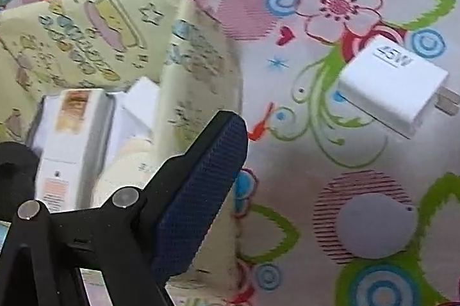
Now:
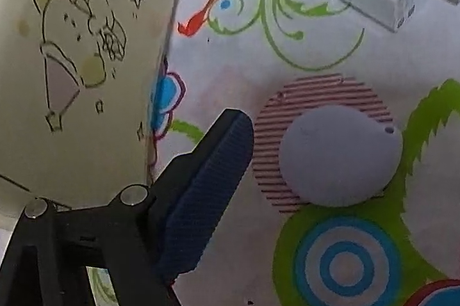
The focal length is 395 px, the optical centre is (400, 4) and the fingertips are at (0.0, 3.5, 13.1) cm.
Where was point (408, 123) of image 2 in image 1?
[421, 203]
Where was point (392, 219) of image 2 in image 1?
[412, 265]
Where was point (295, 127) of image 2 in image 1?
[346, 209]
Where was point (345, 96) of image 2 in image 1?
[377, 186]
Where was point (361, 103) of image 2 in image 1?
[388, 190]
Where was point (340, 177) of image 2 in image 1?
[377, 240]
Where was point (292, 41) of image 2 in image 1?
[336, 146]
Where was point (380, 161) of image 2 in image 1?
[404, 228]
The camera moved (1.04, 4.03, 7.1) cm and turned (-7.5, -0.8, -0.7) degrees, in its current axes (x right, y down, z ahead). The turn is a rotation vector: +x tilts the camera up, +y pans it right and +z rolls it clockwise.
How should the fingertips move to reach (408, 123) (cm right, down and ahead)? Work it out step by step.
Match in image 1: (421, 203)
Lens distortion: too large to triangulate
Estimated depth ≈ 14.7 cm
Right of the camera ≈ 0.3 cm
Down from the camera ≈ 4.6 cm
From the fingertips = (right, down, depth) - fingertips = (0.3, 4.6, 14.7) - (0.0, 3.5, 13.1) = (0.3, 1.1, 1.6) cm
Between the fingers? maybe
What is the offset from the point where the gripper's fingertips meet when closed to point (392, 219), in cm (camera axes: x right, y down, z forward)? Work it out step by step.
Match in image 1: (412, 265)
Lens distortion: too large to triangulate
Estimated depth ≈ 12.3 cm
Right of the camera ≈ -0.3 cm
Down from the camera ≈ 7.5 cm
From the fingertips = (right, down, depth) - fingertips = (-0.3, 7.5, 12.3) - (0.0, 3.5, 13.1) = (-0.3, 4.0, -0.8) cm
Between the fingers? no
